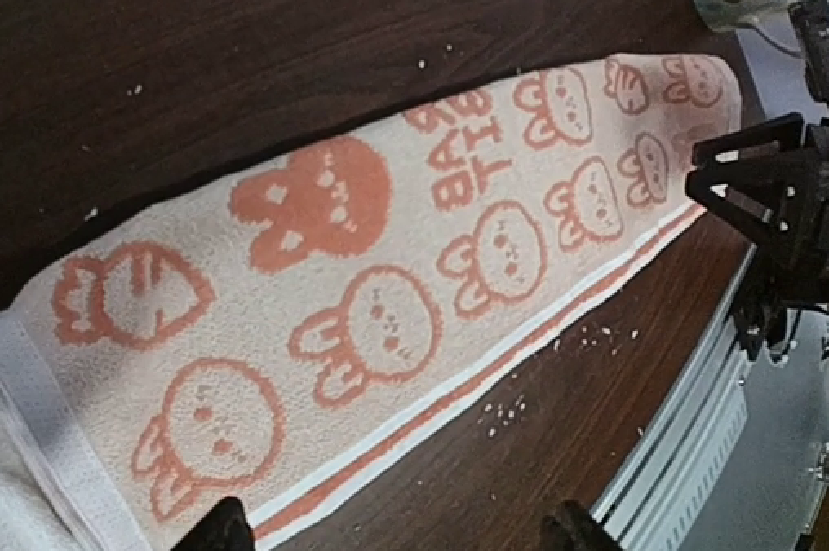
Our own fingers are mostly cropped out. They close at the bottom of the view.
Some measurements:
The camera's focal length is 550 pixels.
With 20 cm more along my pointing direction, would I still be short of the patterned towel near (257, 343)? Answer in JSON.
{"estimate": false}
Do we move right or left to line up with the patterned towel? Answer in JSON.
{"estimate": "left"}
